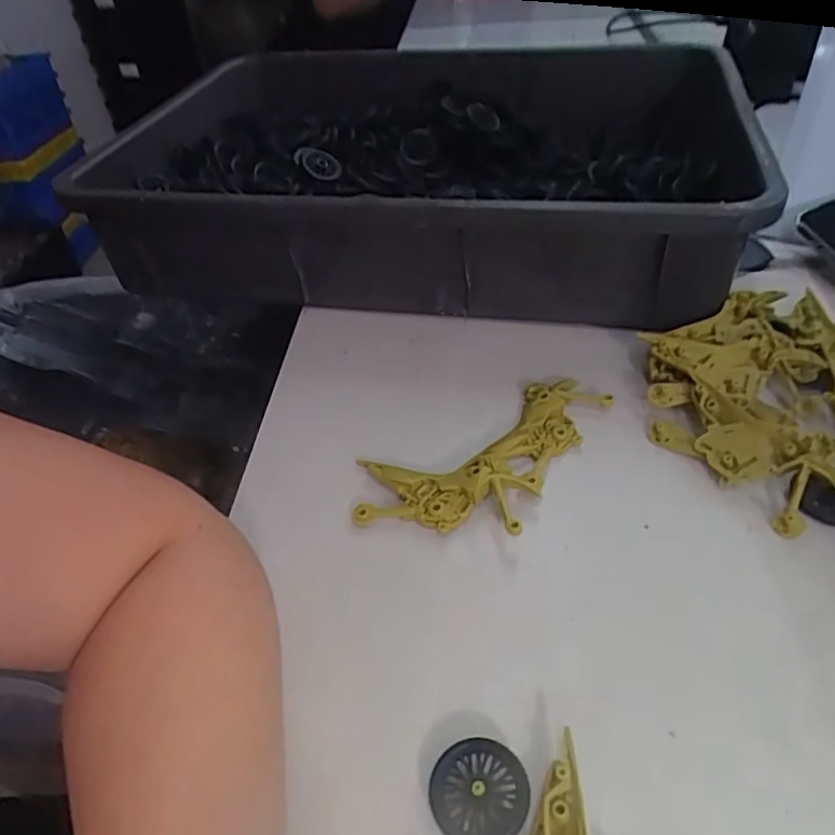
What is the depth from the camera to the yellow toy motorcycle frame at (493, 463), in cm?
37.0
